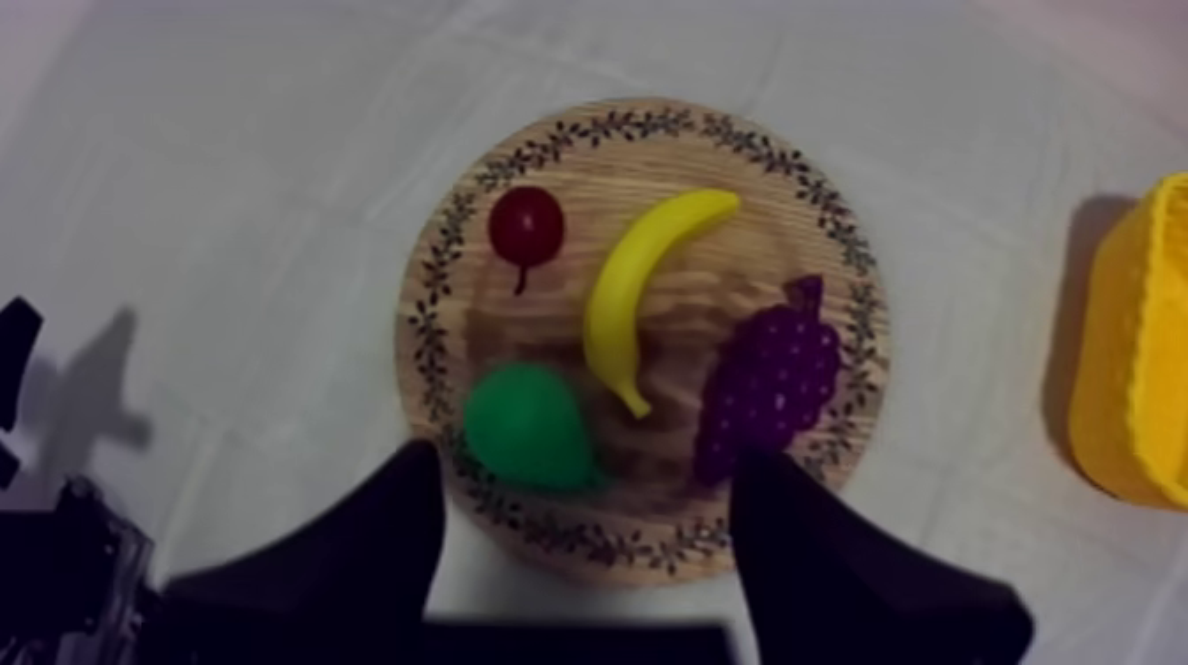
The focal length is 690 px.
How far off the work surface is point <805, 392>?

~50 millimetres

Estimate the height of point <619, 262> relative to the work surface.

~38 millimetres

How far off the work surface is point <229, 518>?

~0 millimetres

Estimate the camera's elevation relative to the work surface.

~416 millimetres

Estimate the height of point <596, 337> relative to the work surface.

~32 millimetres

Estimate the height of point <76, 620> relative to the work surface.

~41 millimetres

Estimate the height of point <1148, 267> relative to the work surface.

~108 millimetres

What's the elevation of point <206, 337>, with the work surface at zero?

~0 millimetres

